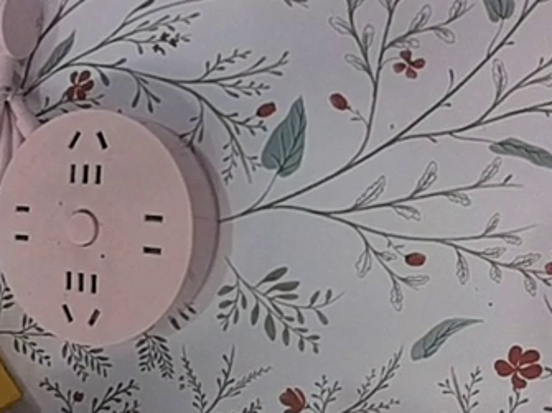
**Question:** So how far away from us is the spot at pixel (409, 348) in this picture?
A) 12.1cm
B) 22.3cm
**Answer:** B

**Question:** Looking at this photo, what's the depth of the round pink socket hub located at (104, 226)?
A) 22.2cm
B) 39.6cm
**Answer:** A

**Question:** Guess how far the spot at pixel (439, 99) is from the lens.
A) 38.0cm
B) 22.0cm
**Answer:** B

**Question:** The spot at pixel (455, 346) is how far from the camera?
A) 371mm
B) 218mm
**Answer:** B

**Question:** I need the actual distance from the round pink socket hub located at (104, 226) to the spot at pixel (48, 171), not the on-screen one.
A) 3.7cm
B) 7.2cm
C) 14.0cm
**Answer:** A

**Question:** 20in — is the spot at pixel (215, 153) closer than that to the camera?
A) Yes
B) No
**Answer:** A

